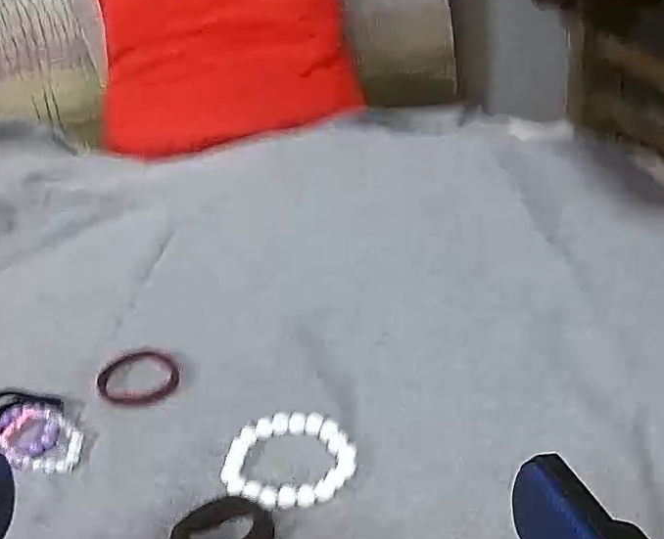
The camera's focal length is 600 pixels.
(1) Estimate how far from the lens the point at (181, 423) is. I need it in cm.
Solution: 33.2 cm
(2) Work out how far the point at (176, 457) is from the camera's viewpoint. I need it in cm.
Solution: 31.1 cm
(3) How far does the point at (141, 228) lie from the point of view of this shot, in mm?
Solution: 577 mm
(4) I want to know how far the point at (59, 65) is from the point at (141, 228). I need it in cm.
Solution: 64.6 cm
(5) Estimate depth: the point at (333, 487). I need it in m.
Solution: 0.286 m
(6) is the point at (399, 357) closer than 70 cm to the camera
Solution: yes
